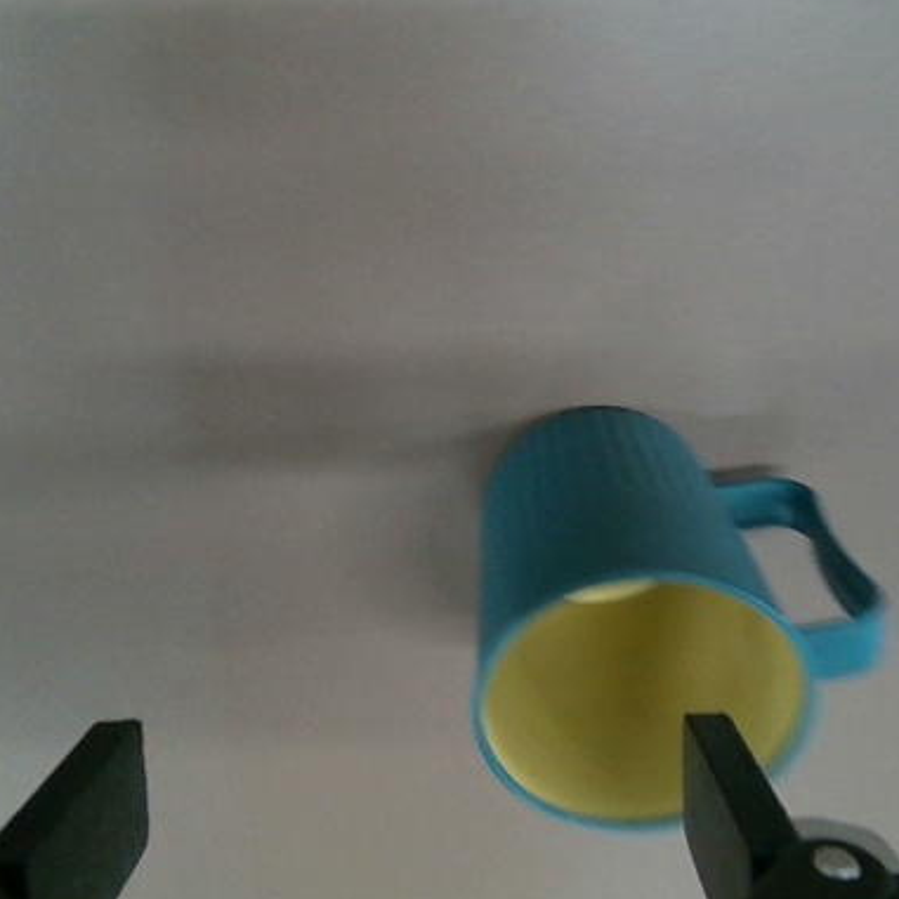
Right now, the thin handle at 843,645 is 12.4 centimeters from the gripper tips.
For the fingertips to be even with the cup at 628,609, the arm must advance 13.5 centimeters.
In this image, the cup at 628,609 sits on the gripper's right.
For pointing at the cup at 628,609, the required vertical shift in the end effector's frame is down.
